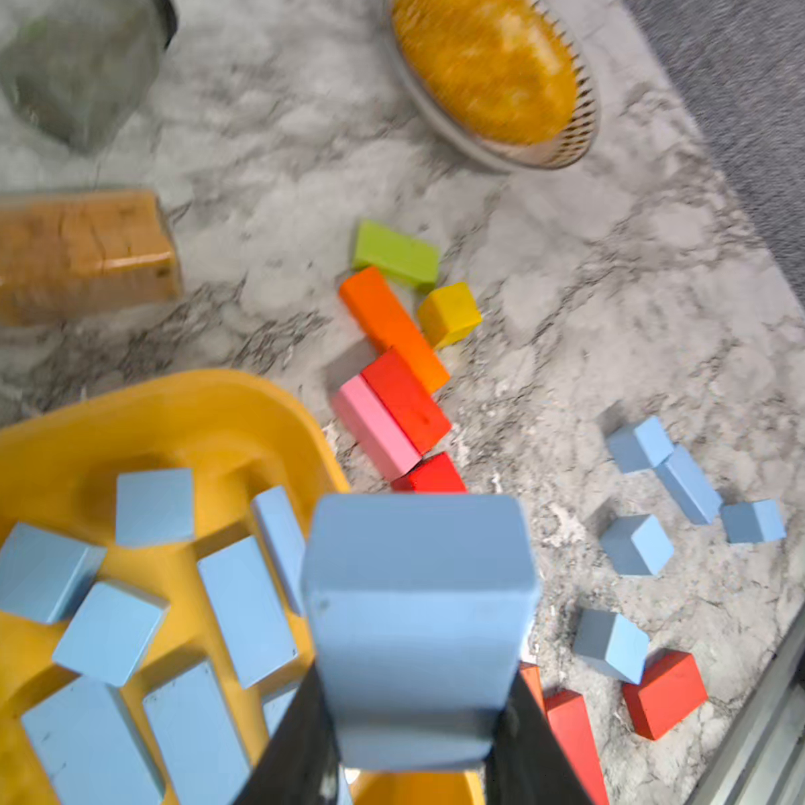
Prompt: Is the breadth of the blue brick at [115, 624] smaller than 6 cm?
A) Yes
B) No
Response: A)

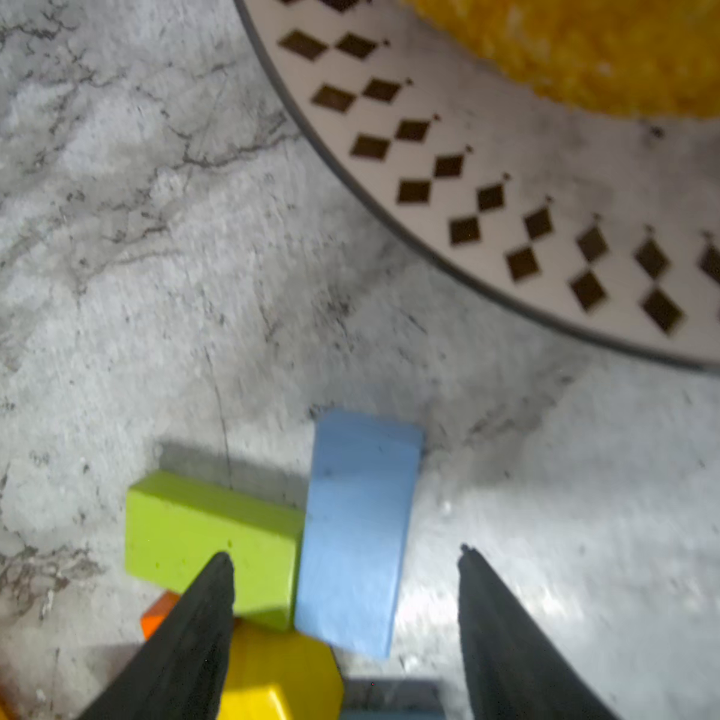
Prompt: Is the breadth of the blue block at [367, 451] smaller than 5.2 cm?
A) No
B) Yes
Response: B)

